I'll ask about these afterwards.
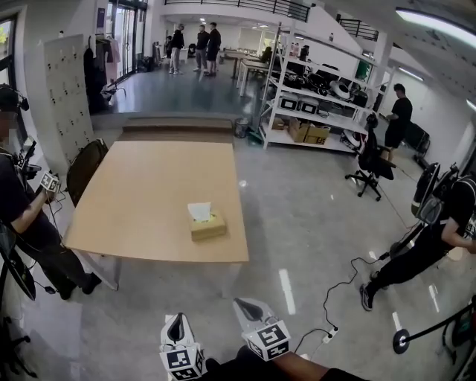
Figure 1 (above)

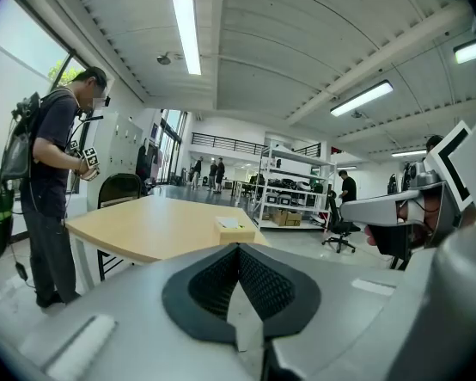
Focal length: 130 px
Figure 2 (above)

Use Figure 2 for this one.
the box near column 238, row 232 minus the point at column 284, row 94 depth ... -1.49 m
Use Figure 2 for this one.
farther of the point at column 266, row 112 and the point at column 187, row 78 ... the point at column 266, row 112
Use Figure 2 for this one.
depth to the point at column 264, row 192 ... 2.50 m
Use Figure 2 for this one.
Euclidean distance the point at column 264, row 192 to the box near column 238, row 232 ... 2.05 m
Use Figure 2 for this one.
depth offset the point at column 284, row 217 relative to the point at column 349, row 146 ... -0.62 m
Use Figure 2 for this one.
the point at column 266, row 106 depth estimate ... 2.50 m
